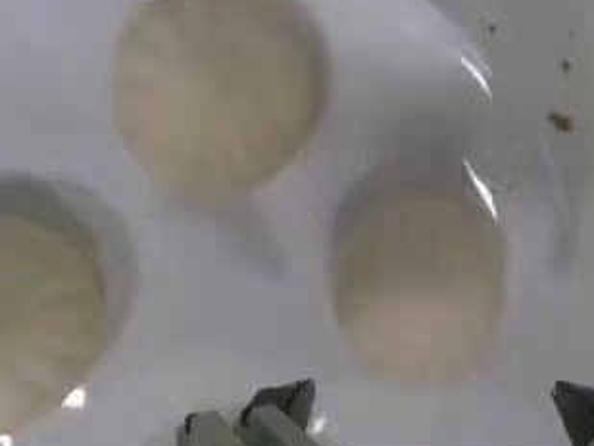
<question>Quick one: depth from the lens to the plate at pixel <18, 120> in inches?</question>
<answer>10.2</answer>
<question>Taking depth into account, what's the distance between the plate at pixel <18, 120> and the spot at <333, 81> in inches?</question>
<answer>4.8</answer>
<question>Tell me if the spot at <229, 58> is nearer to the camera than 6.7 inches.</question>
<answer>No</answer>
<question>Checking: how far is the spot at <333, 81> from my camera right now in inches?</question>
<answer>10.6</answer>
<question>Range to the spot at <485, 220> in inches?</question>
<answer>11.0</answer>
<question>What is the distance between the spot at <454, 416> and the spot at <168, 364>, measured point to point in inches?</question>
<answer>5.1</answer>
